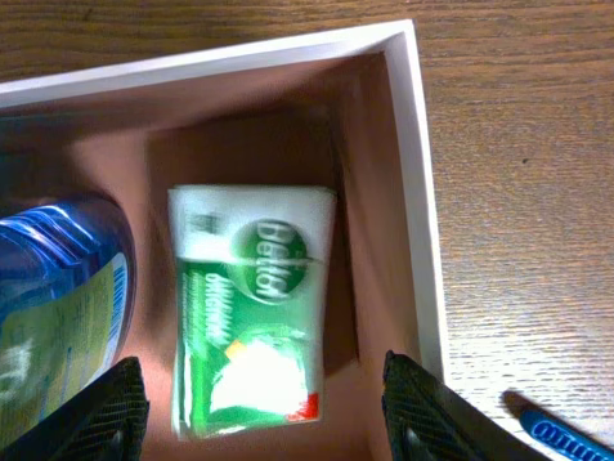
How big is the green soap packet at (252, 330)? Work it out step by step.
Real size ~ 8.6 cm
Edges: (252, 187), (252, 428)
Apparent size = 428 - 187 = 241 px
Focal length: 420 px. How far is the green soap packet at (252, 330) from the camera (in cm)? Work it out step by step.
Depth = focal length * real size / apparent size = 420 * 8.6 / 241 = 15.0 cm
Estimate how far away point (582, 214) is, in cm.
17.4
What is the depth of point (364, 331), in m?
0.171
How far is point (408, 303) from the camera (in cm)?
9.6
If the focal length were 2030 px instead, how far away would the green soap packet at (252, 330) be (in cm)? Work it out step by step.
Depth = focal length * real size / apparent size = 2030 * 8.6 / 241 = 72.4 cm
